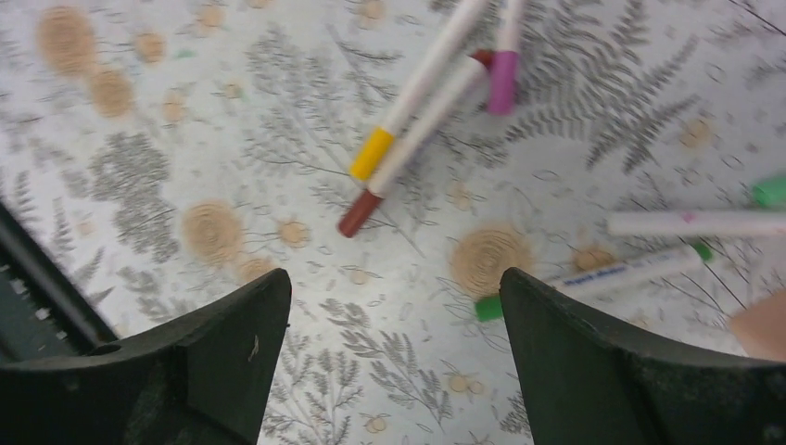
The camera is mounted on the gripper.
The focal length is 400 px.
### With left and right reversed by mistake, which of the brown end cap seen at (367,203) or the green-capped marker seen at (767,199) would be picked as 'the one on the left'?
the green-capped marker

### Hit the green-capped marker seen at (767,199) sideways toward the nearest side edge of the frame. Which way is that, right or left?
right

